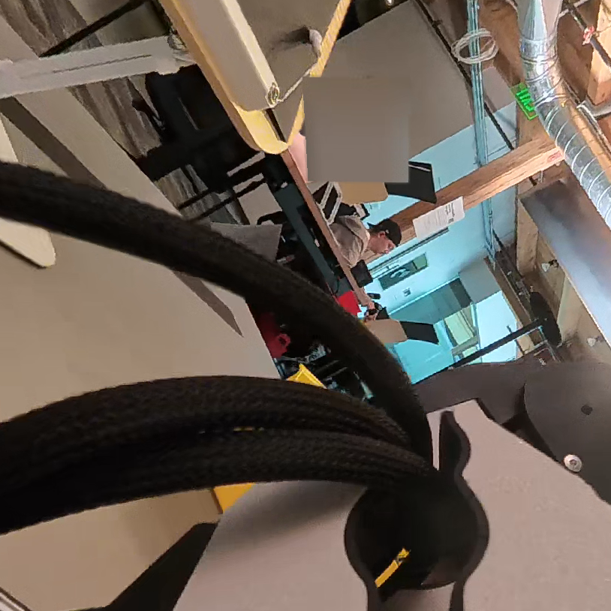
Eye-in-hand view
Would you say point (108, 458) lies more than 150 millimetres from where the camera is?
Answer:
No.
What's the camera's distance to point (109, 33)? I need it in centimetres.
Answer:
538.2
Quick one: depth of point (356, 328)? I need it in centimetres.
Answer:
10.6
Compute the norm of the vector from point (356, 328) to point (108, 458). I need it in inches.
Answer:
1.8
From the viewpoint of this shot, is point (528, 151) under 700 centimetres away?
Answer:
Yes.
